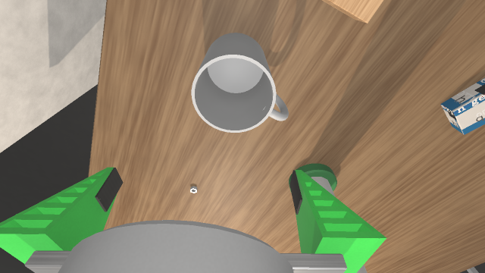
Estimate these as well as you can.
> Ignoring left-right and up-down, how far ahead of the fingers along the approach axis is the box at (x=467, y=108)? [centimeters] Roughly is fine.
around 18 cm
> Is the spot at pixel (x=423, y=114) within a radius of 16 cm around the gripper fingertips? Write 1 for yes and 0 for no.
0
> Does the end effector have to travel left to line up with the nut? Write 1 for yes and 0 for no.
1
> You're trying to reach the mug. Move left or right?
right
